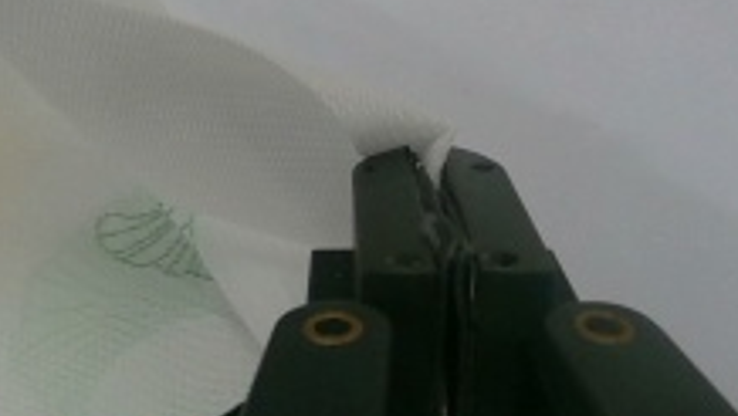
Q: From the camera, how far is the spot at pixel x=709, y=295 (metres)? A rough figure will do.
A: The spot at pixel x=709, y=295 sits 0.15m from the camera.
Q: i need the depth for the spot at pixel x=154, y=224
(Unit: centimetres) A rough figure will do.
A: Relative to the camera, the spot at pixel x=154, y=224 sits at a depth of 17cm.
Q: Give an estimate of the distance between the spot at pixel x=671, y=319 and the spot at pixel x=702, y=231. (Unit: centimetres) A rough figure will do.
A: From the spot at pixel x=671, y=319 to the spot at pixel x=702, y=231 it is 2cm.
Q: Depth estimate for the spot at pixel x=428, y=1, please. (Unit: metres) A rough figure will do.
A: Measured from the camera, the spot at pixel x=428, y=1 is 0.19m away.
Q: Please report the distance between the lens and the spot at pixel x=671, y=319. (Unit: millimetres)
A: Along the camera's viewing axis, the spot at pixel x=671, y=319 is 144mm out.
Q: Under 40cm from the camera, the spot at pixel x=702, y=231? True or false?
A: true
